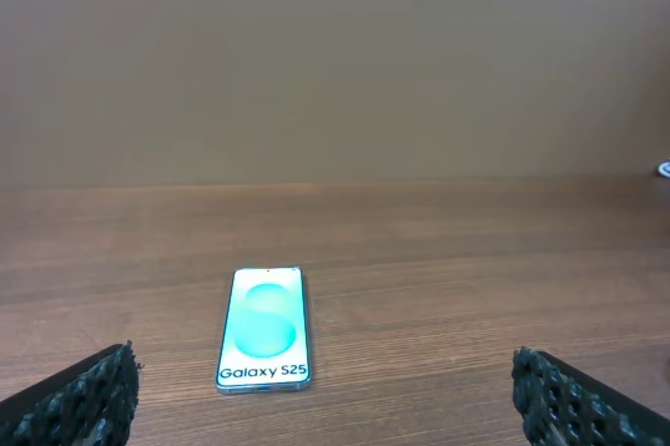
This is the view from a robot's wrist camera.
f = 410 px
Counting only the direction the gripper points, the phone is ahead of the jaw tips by 7 in.
